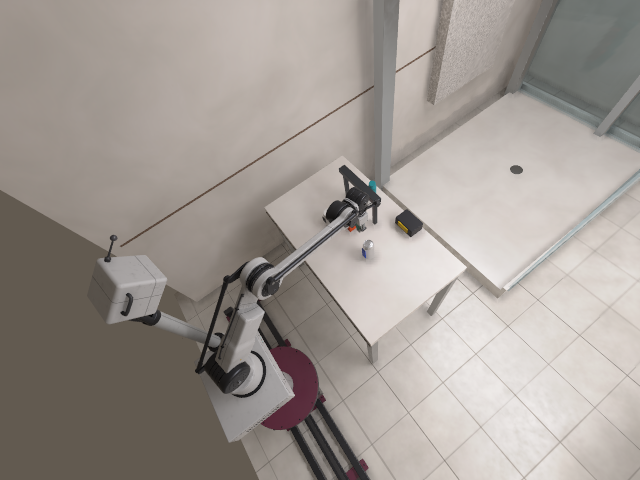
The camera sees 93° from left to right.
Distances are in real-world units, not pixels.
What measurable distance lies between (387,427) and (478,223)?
1592 millimetres

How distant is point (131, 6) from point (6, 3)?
0.34m

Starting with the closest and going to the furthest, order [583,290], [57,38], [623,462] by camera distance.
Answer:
[57,38] < [623,462] < [583,290]

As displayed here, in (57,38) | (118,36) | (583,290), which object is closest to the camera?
(57,38)

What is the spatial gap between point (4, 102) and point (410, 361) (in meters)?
2.40

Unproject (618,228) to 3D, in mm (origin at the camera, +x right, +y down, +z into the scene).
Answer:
(2238, -86, 2291)

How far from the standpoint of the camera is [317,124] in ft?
6.52

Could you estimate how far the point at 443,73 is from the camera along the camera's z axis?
222.7 cm

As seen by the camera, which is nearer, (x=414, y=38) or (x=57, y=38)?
(x=57, y=38)

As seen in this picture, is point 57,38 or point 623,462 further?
point 623,462

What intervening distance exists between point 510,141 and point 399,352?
205.3 centimetres

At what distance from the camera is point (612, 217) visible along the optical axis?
7.669 feet

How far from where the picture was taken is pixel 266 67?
5.007 feet

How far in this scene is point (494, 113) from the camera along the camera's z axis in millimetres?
2845

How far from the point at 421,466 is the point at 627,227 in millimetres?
2272

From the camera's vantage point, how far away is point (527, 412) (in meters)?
1.86

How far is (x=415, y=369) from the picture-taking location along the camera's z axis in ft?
6.79

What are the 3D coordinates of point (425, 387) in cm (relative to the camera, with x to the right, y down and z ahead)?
(69.4, 97.0, 201.0)

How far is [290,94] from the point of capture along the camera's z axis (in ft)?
5.62

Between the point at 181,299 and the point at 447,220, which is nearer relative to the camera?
the point at 447,220

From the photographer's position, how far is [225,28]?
4.276 feet

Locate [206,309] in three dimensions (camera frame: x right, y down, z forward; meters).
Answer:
(-0.939, 0.575, 2.530)

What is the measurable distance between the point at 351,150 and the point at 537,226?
1497 mm
